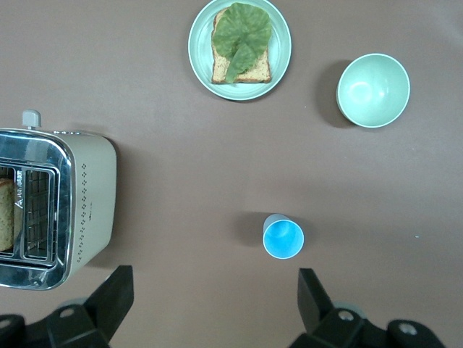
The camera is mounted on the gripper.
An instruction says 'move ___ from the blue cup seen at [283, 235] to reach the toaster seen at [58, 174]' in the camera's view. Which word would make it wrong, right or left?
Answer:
Right.
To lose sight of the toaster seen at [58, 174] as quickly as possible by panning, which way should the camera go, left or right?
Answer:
Right.
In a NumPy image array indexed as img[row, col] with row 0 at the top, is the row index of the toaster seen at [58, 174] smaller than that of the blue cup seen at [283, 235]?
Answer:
Yes.
